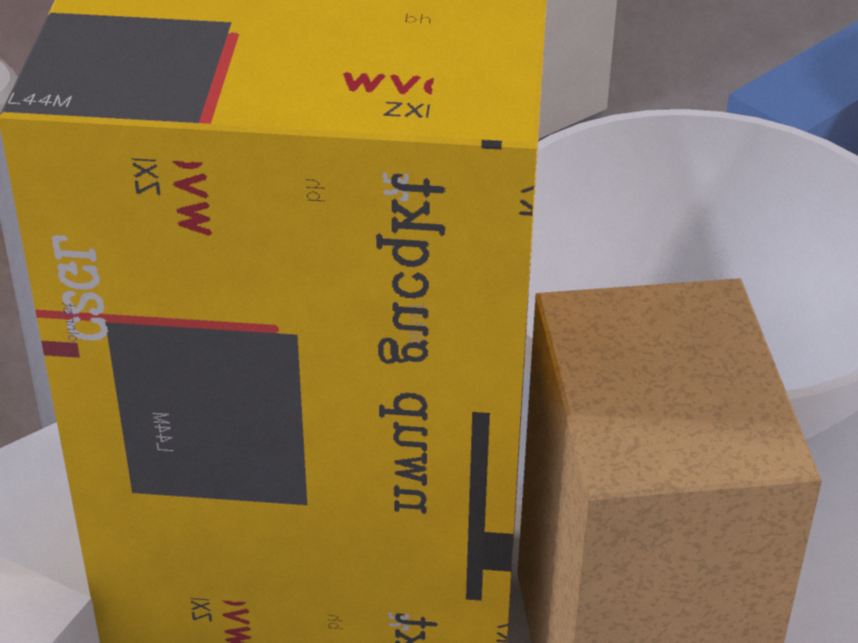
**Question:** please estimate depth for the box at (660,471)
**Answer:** ~333 mm

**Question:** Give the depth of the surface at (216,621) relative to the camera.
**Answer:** ~398 mm

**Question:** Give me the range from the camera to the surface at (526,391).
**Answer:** ~487 mm

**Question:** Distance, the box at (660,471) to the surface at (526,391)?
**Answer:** ~156 mm

